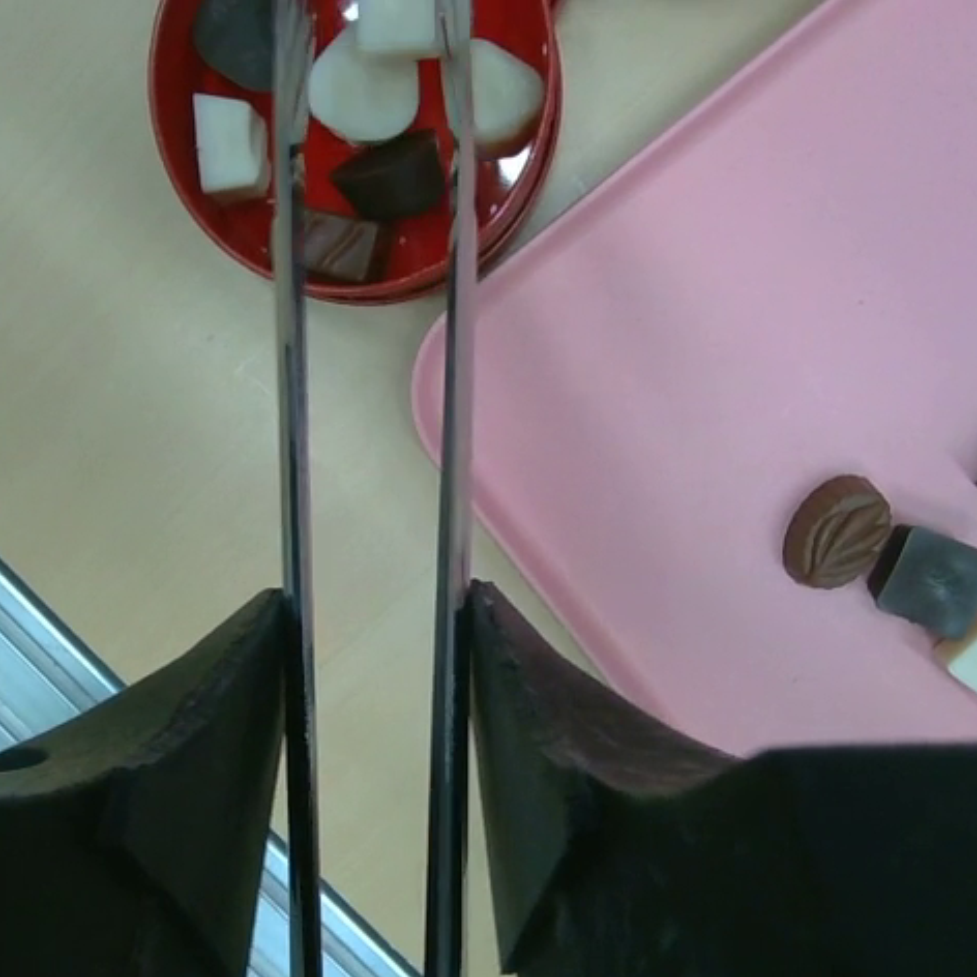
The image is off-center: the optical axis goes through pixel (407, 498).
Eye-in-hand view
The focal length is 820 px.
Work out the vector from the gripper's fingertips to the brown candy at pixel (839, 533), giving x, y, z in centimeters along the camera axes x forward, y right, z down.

8.5, 13.0, -0.9

